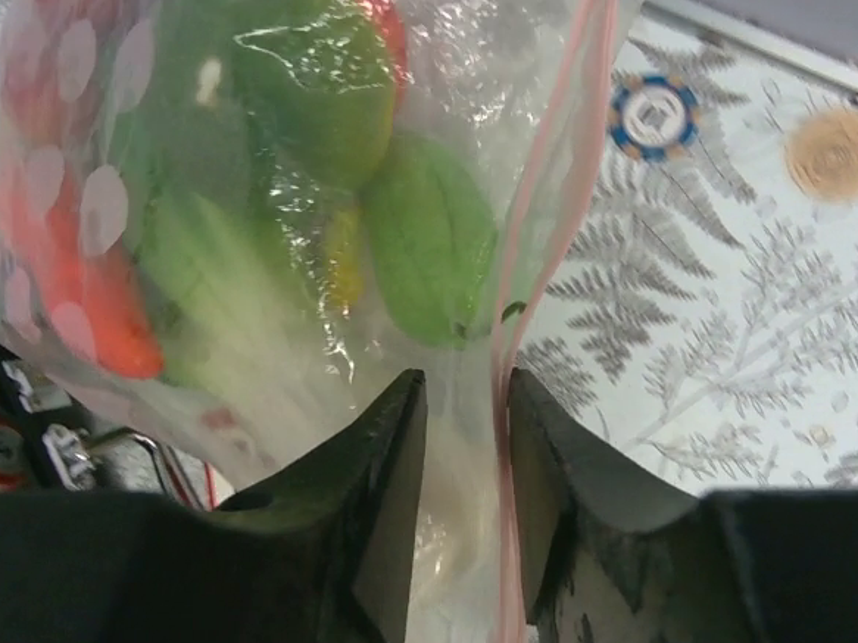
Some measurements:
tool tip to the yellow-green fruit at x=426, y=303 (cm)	3.1
